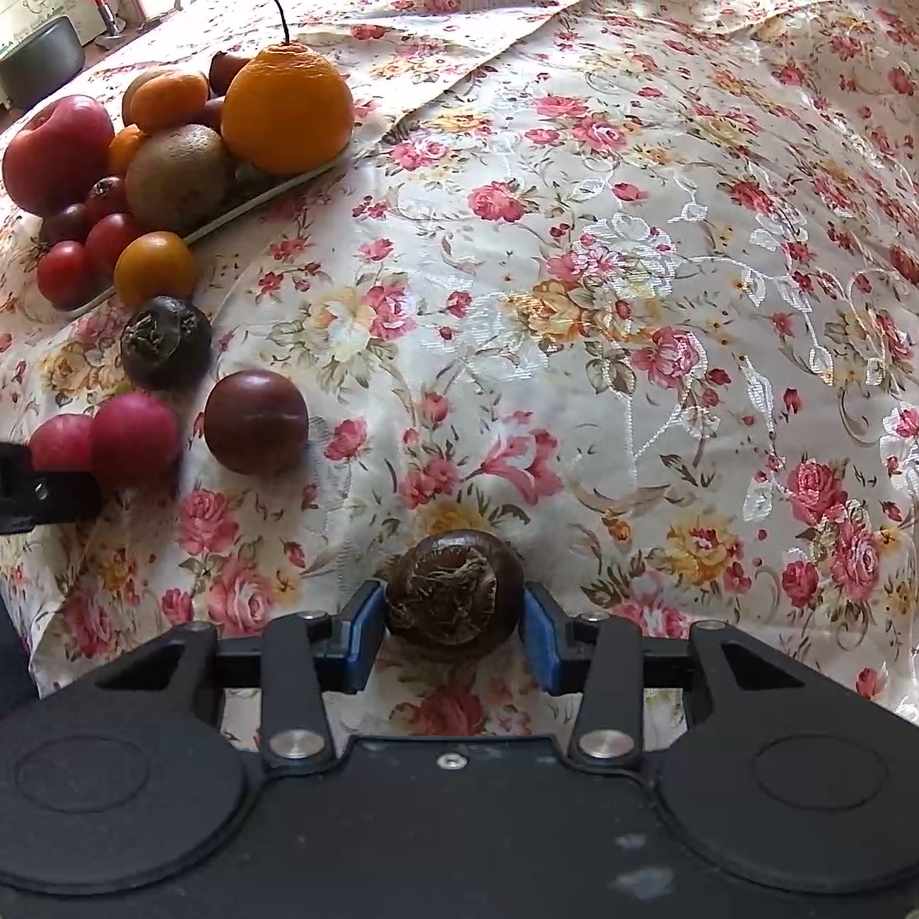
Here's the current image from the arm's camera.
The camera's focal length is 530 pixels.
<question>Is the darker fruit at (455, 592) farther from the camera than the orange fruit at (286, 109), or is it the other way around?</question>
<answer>the orange fruit</answer>
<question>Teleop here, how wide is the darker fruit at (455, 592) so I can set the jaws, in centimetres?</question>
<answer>3.4 centimetres</answer>
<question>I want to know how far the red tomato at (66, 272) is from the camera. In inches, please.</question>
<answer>7.8 inches</answer>
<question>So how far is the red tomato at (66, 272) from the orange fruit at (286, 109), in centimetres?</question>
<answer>13.4 centimetres</answer>
